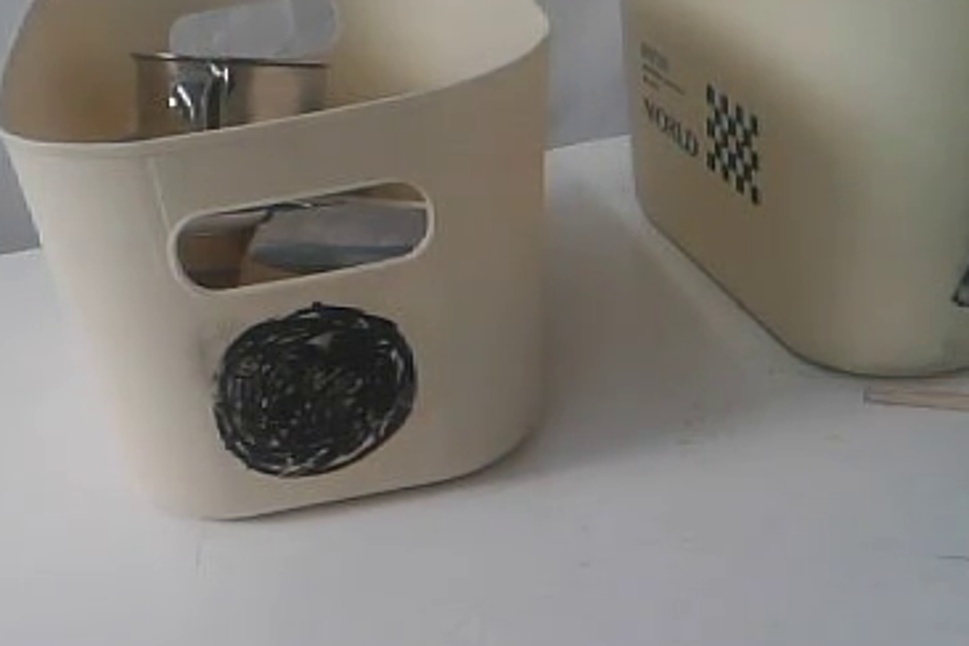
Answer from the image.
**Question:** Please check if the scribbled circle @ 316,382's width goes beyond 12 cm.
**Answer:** no

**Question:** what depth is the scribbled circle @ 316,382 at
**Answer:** about 45.5 cm

